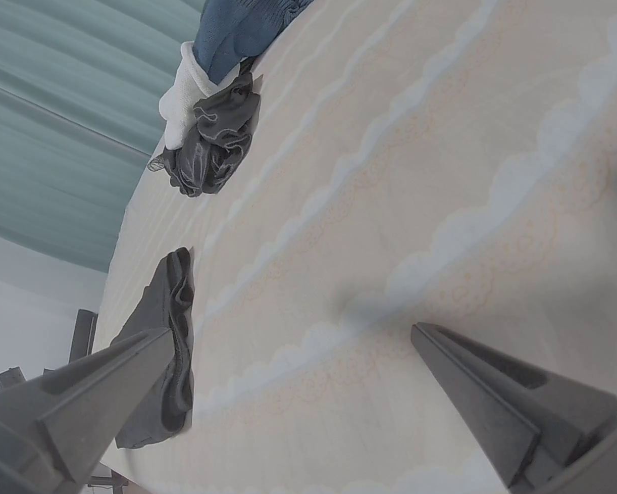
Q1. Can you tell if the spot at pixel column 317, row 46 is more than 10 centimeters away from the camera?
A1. Yes.

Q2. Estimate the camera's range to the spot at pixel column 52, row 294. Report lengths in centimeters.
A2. It's 182.7 centimeters away.

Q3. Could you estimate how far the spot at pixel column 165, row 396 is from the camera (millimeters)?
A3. 214 millimeters from the camera.

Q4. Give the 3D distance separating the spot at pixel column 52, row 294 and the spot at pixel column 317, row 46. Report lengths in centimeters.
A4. ~299.4 centimeters

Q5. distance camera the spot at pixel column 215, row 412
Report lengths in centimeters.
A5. Its depth is about 18.5 centimeters.

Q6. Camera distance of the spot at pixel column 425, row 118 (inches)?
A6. That's 4.6 inches.

